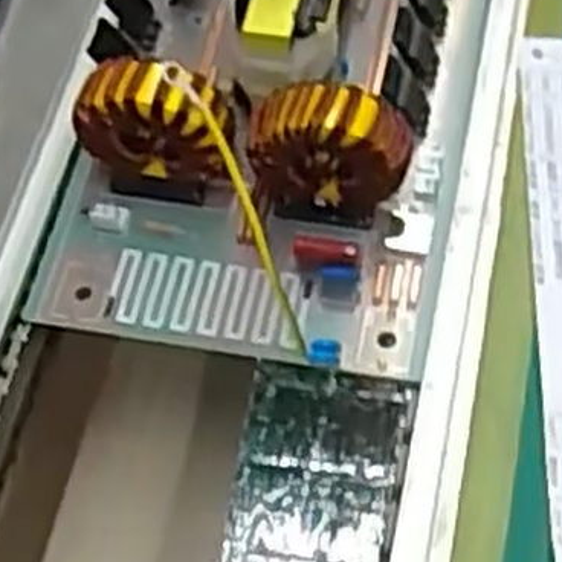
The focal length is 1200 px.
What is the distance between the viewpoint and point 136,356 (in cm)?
50.4

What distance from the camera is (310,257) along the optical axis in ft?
1.29

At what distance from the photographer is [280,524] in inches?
18.06

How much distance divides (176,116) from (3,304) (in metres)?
0.09

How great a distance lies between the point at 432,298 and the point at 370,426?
0.10 meters

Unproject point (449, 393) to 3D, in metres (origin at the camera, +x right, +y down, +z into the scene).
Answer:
(0.052, 0.034, 0.367)

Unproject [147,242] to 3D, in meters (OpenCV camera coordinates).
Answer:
(-0.045, -0.013, 0.410)

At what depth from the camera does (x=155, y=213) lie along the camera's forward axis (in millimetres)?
415

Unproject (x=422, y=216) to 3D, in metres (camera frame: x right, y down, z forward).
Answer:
(0.048, -0.022, 0.407)

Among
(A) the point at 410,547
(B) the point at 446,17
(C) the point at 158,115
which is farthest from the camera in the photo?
(B) the point at 446,17

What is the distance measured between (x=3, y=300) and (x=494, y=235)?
0.16m

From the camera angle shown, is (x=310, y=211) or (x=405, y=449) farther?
(x=310, y=211)

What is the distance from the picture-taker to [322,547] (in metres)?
0.45

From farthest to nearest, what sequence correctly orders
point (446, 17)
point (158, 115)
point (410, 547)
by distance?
point (446, 17), point (158, 115), point (410, 547)

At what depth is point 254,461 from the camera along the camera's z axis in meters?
0.47

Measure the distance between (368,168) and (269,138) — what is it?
34 mm

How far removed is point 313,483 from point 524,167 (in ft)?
0.50

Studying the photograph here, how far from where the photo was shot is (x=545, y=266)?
1.239 feet

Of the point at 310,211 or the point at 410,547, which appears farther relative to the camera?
the point at 310,211

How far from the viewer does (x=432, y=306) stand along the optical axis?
0.39 m

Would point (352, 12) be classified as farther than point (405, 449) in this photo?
Yes

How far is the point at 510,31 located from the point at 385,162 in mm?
95

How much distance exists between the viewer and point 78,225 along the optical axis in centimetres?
41.7
